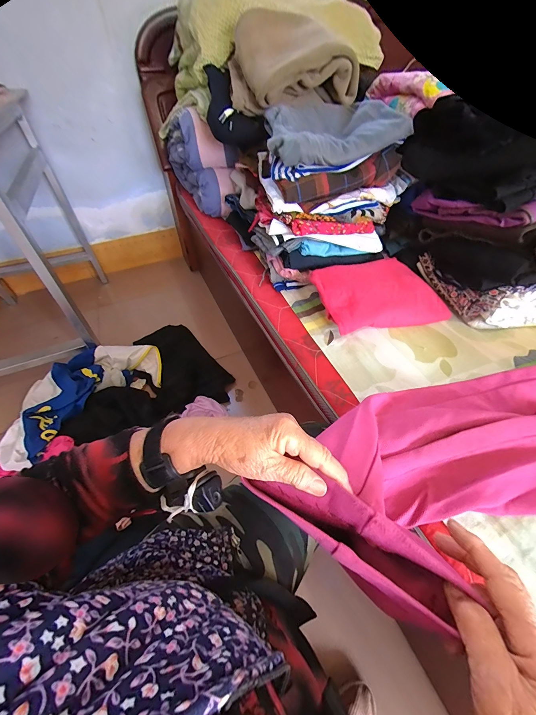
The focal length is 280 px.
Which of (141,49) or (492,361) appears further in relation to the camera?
(141,49)

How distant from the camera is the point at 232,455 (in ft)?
0.86

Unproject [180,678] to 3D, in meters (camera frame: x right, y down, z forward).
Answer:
(-0.044, 0.160, 0.144)

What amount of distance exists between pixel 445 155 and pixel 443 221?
0.12m

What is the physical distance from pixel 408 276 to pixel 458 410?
0.34 meters

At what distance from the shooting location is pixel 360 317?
52.9 cm

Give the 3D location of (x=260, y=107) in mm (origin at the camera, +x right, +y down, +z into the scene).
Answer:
(-18, -597, 672)

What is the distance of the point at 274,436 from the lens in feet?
0.85

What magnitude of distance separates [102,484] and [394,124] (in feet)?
2.39

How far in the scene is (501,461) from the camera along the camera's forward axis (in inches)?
14.47

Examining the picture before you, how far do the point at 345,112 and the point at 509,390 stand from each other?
654 millimetres

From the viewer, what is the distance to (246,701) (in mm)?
166

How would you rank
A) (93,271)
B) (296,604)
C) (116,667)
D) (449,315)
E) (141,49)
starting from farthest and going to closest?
1. (93,271)
2. (141,49)
3. (449,315)
4. (296,604)
5. (116,667)

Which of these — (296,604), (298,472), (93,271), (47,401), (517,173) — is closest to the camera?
(298,472)

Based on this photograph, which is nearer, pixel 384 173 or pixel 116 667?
pixel 116 667

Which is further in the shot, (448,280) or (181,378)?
(181,378)

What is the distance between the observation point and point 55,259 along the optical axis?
140.1 centimetres

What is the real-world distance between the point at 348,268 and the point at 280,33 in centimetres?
54.4

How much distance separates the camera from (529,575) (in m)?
0.31

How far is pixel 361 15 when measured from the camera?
811mm

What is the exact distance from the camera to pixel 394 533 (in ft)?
0.76

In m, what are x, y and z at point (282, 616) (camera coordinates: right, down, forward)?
(0.018, 0.318, 0.354)

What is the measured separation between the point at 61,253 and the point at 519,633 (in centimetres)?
183.7
